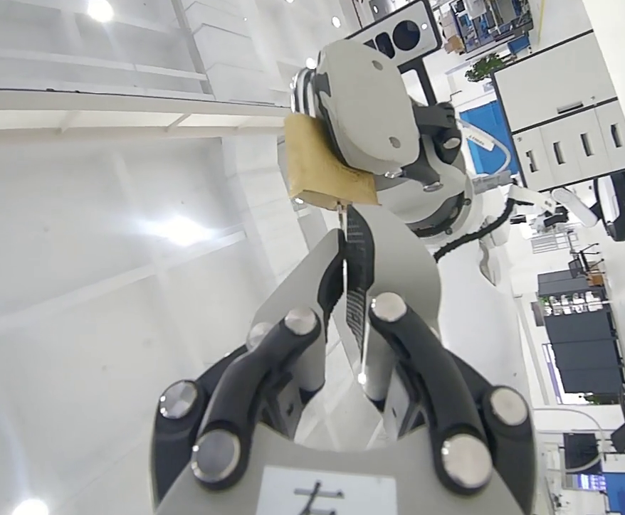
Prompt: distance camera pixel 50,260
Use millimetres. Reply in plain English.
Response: Pixel 50,260 appears at a camera distance of 2740 mm.

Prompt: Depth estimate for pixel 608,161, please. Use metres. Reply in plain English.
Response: Looking through the camera, pixel 608,161 is about 1.540 m away.

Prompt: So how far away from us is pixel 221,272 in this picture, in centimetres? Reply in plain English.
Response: Pixel 221,272 lies at roughly 380.1 cm from the camera.

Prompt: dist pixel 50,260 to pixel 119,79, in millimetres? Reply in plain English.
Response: The straight-line distance between pixel 50,260 and pixel 119,79 is 1831 mm.

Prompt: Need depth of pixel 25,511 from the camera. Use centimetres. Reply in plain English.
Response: Pixel 25,511 has a depth from the camera of 241.6 cm.

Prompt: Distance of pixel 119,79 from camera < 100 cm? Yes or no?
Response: no

